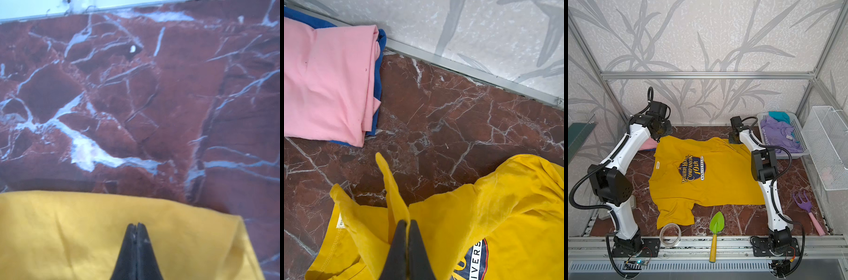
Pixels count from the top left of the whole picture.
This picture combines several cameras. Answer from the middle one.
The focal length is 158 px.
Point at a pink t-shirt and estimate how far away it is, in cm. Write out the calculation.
Location: (305, 78)
Opposite edges: (296, 137), (317, 18)
Apparent span = √((317 − 296)² + (137 − 18)²) = 121 px
Actual span ≈ 23.0 cm
Distance = focal length × actual span / apparent span = 158 × 23.0 / 121 = 30.0 cm
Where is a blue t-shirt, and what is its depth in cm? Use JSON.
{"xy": [382, 39], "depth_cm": 31.2}
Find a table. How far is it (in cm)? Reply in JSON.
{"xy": [451, 109], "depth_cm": 34.5}
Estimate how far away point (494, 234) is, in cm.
31.3
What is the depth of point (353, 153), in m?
0.31
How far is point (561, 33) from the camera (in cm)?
26.5
